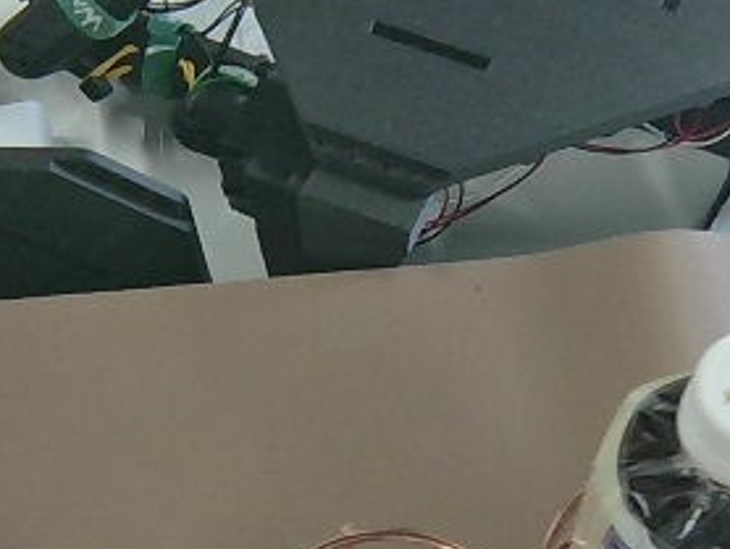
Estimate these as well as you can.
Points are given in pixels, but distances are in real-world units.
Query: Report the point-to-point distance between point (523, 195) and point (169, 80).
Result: 19 cm
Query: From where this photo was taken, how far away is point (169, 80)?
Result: 63 cm
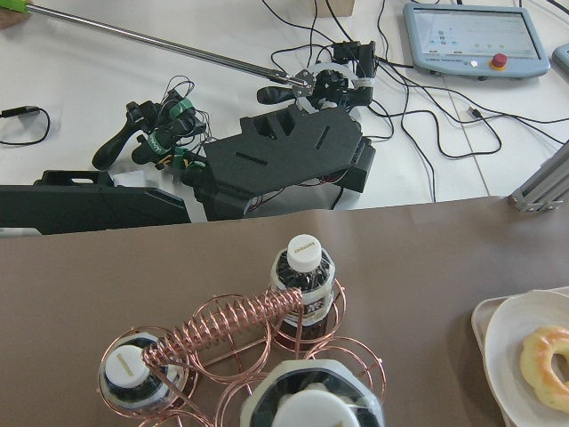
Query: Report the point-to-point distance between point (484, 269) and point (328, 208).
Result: 27 cm
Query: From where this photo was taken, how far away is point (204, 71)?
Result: 87 cm
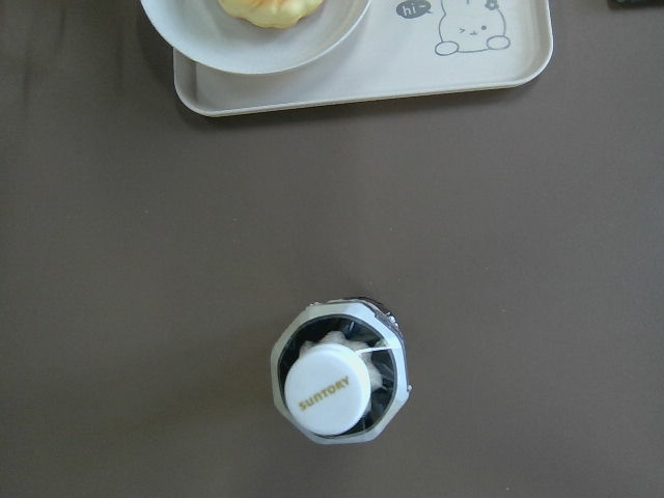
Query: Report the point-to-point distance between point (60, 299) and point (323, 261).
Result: 23 cm
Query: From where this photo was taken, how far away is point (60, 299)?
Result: 40 cm
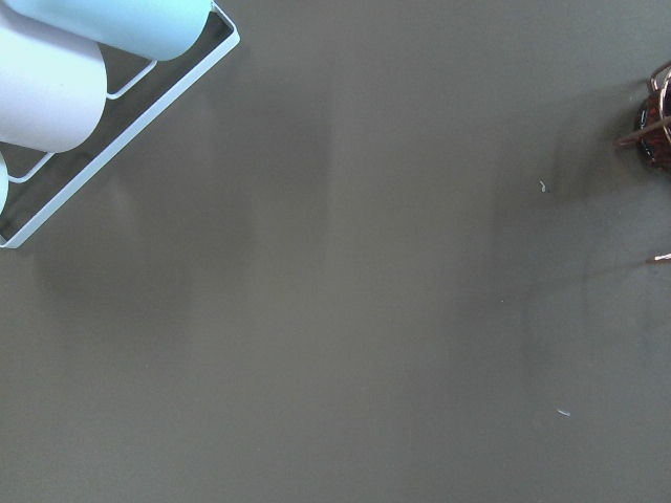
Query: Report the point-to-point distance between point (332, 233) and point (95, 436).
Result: 22 cm
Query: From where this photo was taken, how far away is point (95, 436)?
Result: 35 cm
